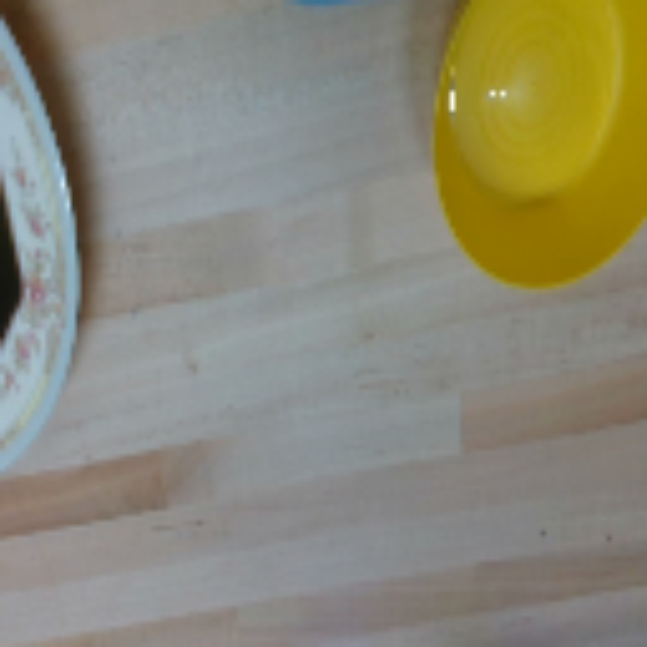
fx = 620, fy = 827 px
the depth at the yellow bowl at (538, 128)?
~32 cm
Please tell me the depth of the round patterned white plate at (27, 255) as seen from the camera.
~34 cm
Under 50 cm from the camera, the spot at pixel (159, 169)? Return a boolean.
true
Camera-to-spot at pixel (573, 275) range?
~31 cm
